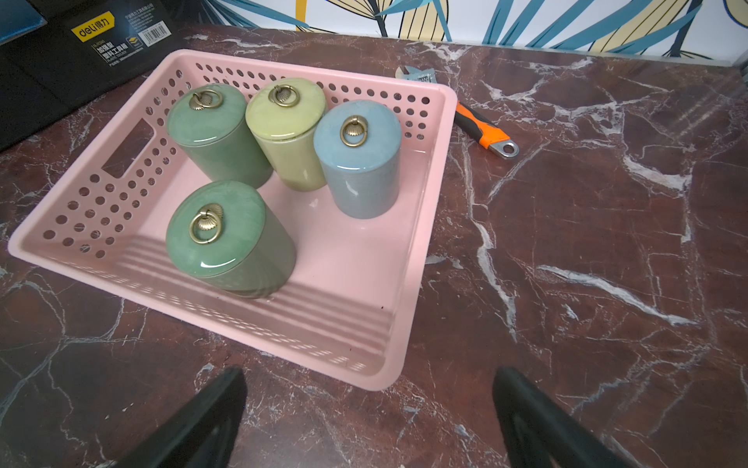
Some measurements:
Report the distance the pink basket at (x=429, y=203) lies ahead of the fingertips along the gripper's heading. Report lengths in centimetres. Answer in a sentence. In the pointing direction, the distance still to close between the jaws and the pink basket at (x=429, y=203) is 13.1 cm.
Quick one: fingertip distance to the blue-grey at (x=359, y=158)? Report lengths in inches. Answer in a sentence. Measured from the fingertips, the blue-grey at (x=359, y=158) is 6.5 in away.
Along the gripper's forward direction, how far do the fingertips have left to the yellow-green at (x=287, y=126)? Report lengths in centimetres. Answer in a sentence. The along-axis distance from the fingertips to the yellow-green at (x=287, y=126) works out to 19.2 cm.
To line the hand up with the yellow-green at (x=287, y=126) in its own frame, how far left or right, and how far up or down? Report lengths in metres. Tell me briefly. Shift 0.075 m left and 0.060 m up.
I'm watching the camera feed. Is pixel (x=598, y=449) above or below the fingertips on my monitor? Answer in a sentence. In the frame, pixel (x=598, y=449) is below the fingertips.
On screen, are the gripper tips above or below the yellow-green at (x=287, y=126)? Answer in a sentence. In the photo, the gripper tips are below the yellow-green at (x=287, y=126).
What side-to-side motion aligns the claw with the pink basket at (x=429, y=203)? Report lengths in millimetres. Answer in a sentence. I need to move sideways to line up with the pink basket at (x=429, y=203), and the move is 47 mm right.
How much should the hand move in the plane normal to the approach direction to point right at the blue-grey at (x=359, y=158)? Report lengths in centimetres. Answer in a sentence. It's 0.9 cm left and 4.0 cm up in the gripper's frame.
